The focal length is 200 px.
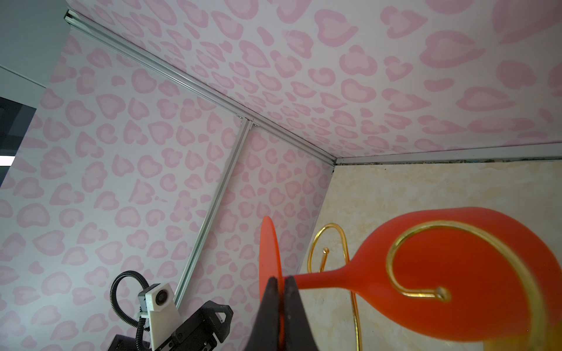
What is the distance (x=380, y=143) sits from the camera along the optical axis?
1.832ft

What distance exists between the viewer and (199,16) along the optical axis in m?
0.391

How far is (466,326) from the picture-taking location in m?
0.104

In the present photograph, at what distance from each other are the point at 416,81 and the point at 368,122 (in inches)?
6.70

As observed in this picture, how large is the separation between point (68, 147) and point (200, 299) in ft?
2.073

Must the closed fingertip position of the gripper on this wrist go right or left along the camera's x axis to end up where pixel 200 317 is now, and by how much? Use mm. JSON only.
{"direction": "left", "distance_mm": 138}

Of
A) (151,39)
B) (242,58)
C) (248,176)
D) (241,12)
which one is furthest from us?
(248,176)

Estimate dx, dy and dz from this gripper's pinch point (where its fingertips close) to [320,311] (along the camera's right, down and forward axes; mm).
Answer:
(126, 337, 507)

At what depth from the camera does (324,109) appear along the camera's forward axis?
1.688 feet

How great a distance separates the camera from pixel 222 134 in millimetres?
725

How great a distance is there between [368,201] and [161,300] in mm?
543

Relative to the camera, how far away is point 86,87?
59.1cm

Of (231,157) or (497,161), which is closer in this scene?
(497,161)

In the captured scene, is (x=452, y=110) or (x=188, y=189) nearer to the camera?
(x=452, y=110)

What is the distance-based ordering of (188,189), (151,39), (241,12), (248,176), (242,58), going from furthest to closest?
(248,176) > (188,189) > (151,39) > (242,58) > (241,12)

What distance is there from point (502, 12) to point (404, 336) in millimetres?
487

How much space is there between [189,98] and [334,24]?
556 mm

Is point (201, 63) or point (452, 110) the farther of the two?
point (201, 63)

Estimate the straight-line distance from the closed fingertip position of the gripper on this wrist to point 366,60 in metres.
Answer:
0.353

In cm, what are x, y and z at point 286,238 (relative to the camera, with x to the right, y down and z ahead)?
(3.2, 24.7, 83.3)

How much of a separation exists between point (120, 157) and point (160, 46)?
0.344m

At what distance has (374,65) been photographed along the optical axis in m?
0.324

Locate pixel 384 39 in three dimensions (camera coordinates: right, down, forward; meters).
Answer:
(0.149, -0.182, 0.278)

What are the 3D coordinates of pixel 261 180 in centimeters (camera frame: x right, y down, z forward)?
(-7.1, 1.7, 78.5)

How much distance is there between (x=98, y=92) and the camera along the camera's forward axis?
23.67 inches

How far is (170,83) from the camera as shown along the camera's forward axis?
2.166 ft

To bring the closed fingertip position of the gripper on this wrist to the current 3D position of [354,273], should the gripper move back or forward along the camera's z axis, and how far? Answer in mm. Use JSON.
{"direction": "forward", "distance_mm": 30}
